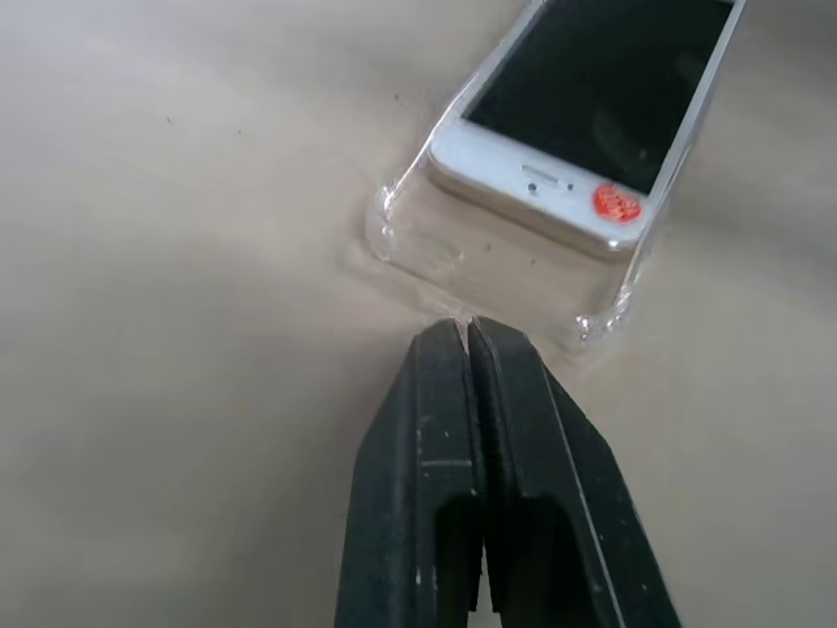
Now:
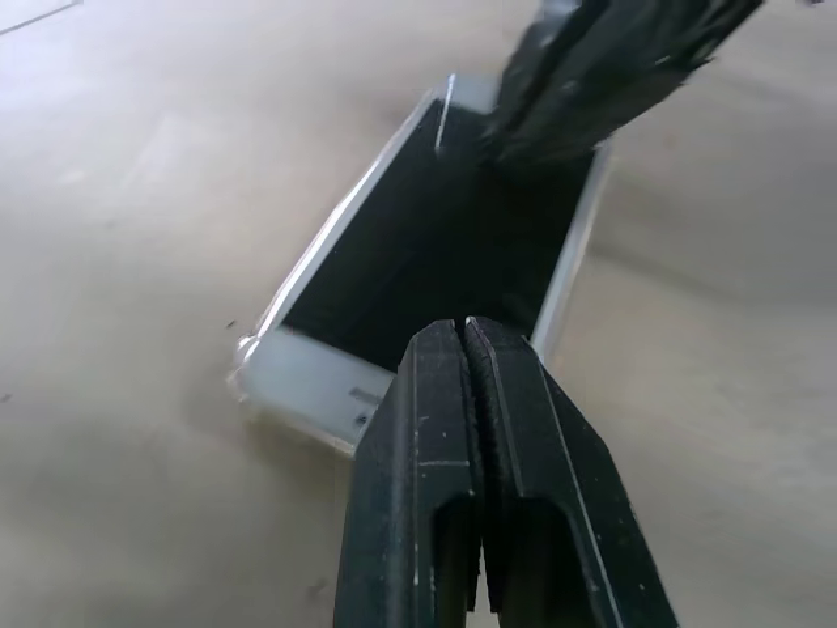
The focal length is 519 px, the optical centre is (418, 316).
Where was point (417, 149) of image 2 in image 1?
out of view
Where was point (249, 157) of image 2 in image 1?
out of view
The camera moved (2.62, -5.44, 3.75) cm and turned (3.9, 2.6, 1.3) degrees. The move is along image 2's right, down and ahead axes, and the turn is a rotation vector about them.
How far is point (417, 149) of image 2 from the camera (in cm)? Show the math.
Match in image 1: out of view, so can't triangulate
Estimated depth ≈ 14.2 cm
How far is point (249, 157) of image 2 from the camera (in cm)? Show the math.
Match in image 1: out of view, so can't triangulate
Estimated depth ≈ 14.1 cm
